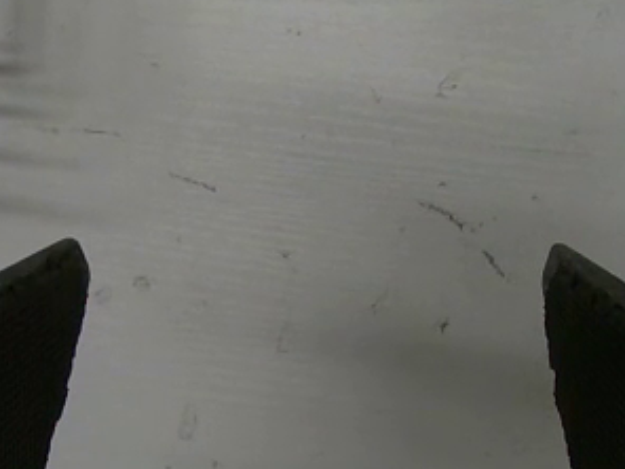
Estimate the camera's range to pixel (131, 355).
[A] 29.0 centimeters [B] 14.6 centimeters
A
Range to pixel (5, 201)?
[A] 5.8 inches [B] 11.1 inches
B
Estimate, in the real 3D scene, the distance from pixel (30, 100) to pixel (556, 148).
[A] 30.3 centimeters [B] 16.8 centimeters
B
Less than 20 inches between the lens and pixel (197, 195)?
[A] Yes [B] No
A
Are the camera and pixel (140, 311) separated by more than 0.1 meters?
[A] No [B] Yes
B
